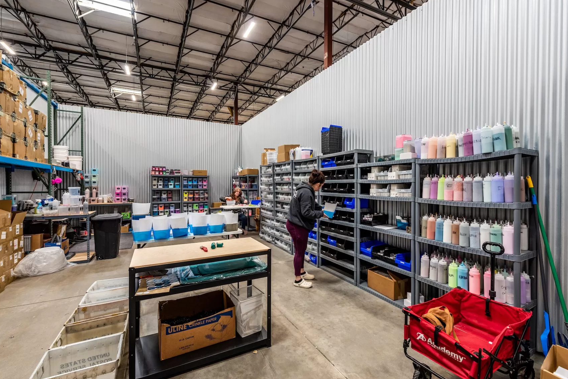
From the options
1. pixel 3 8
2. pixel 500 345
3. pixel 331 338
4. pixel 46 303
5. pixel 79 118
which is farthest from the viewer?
pixel 79 118

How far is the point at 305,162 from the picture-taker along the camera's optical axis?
5.52 metres

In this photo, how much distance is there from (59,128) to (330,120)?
8.63 metres

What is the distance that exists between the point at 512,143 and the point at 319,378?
2690 millimetres

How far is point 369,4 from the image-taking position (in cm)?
680

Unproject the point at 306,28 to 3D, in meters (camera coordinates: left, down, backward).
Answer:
(-0.65, -4.73, -7.72)

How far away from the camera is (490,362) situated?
1.70m

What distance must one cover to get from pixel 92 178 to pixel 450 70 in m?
9.65

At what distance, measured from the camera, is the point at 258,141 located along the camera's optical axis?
9.08 metres

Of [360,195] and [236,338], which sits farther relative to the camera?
[360,195]

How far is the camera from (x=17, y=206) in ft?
16.6

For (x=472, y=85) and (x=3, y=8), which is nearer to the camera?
(x=472, y=85)

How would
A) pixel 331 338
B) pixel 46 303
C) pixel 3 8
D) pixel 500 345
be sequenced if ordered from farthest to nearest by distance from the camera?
pixel 3 8
pixel 46 303
pixel 331 338
pixel 500 345

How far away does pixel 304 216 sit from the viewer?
12.3 feet

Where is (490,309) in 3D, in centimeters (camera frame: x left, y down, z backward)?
(-176, 102, -227)

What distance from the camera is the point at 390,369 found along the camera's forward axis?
2.21 meters

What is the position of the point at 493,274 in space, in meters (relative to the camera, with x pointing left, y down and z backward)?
(-1.74, 0.70, -2.20)

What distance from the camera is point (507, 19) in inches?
106

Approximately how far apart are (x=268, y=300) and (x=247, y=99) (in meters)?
12.7

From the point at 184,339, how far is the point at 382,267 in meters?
2.79

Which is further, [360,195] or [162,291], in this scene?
[360,195]

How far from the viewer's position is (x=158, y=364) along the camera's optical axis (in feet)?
7.02

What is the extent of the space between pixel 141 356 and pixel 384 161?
134 inches
